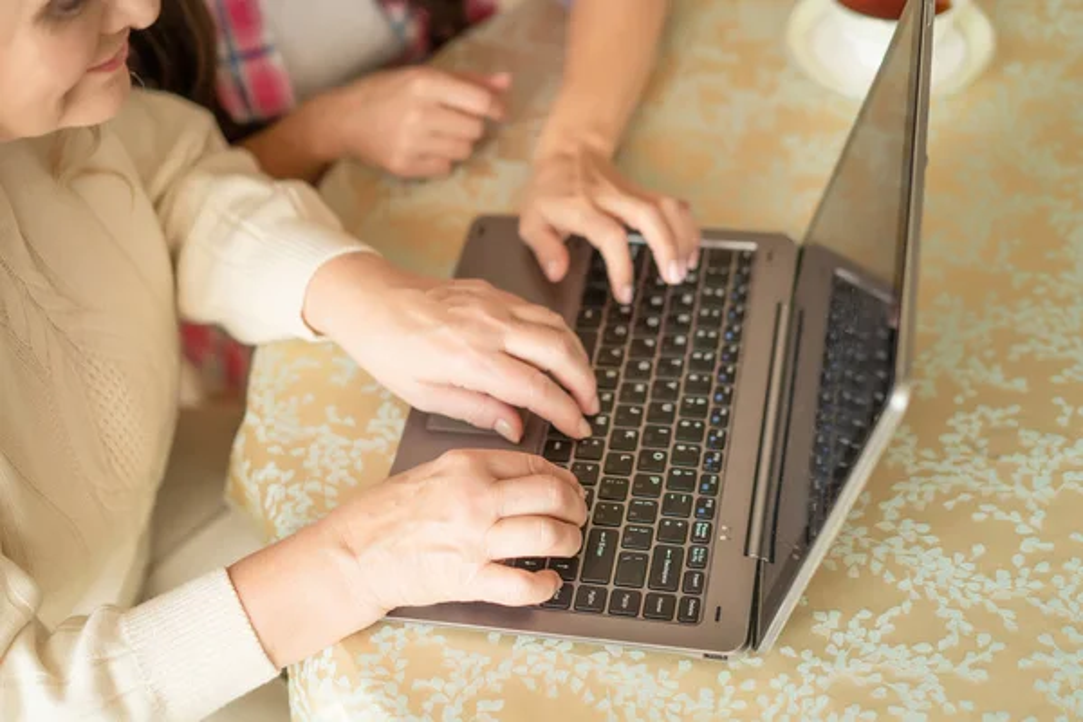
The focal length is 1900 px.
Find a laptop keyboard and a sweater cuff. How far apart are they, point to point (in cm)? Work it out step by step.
Laptop keyboard: at (654, 437), depth ≈ 132.9 cm
Sweater cuff: at (197, 647), depth ≈ 126.4 cm
Offset in the image plane ≈ 33.6 cm
Depth offset = 132.9 - 126.4 = 6.5 cm
Straight-line distance = √(offset in the image plane² + depth offset²) = √(33.6² + 6.5²) = 34.2 cm
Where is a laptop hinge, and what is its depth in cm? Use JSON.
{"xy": [769, 444], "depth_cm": 131.1}
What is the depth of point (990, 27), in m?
1.564
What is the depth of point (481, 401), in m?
1.338
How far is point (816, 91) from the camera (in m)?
1.587
